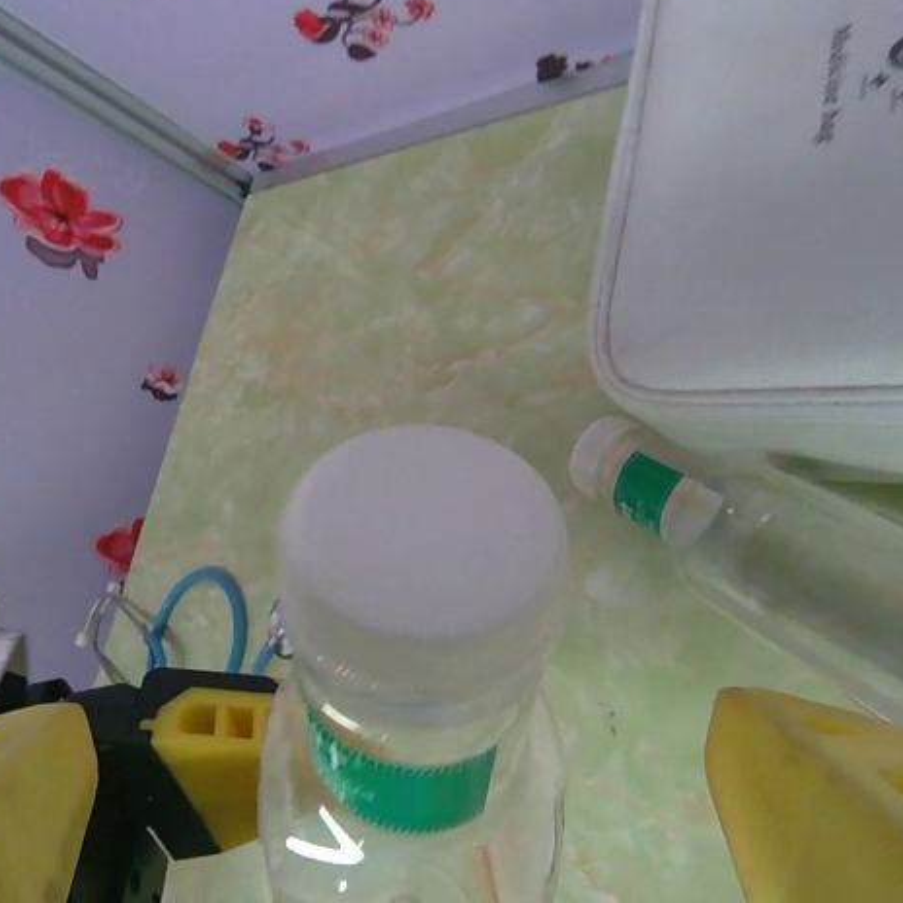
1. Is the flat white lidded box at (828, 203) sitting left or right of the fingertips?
Right for the flat white lidded box at (828, 203).
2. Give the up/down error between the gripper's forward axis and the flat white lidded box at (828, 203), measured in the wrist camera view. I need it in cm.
Shift 3.6 cm up to line up.
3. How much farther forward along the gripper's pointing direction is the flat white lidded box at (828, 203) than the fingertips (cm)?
20.6 cm or so.
